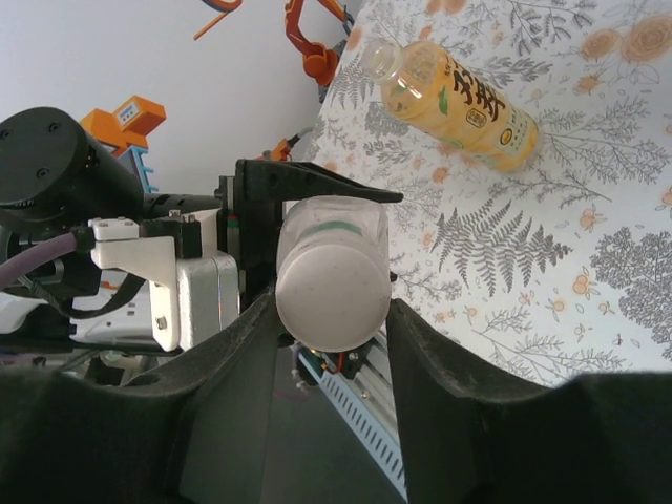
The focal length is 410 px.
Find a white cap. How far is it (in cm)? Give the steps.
Pixel: (334, 288)
Endpoints: (333, 230), (333, 351)
Span in pixels = 351 - 230 = 121 px
Physical span: about 4.1 cm
Distance from the camera = focal length * physical span / span in pixels = 410 * 4.1 / 121 = 13.9 cm
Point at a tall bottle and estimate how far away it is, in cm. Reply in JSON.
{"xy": [431, 91], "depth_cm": 31.4}
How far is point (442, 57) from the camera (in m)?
0.311
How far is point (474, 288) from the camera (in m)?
0.443
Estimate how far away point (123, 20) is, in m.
0.600
